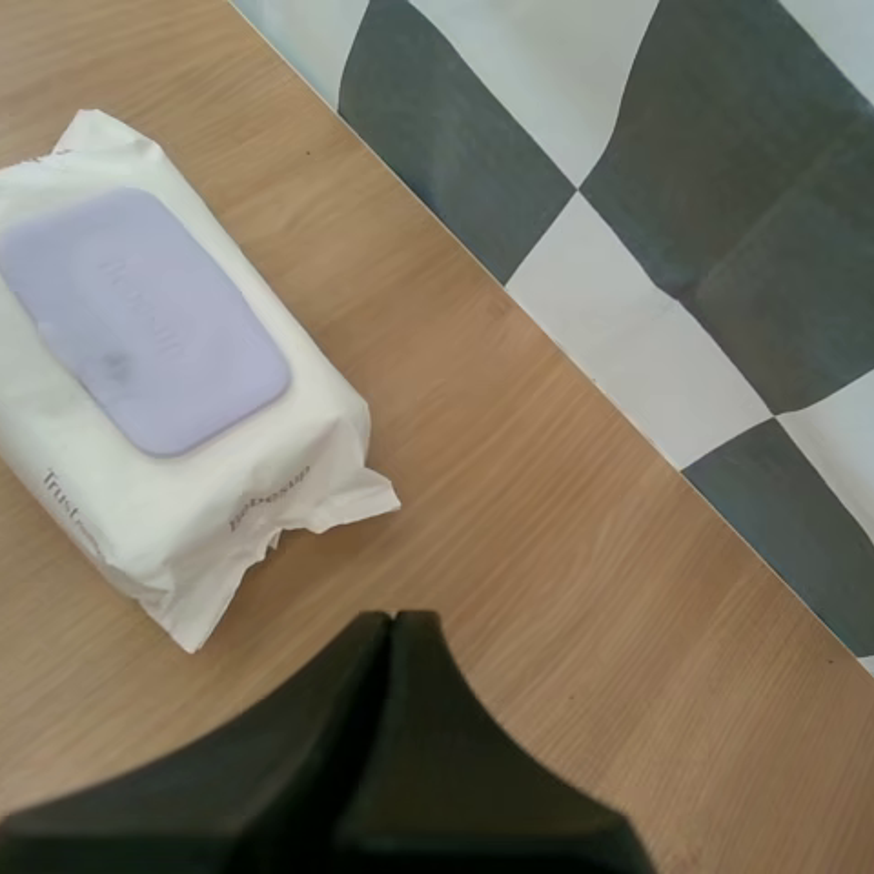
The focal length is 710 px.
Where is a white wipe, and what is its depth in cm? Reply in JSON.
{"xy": [173, 528], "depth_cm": 25.5}
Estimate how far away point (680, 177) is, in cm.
30.2
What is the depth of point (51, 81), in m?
0.379
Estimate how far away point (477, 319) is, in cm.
41.9
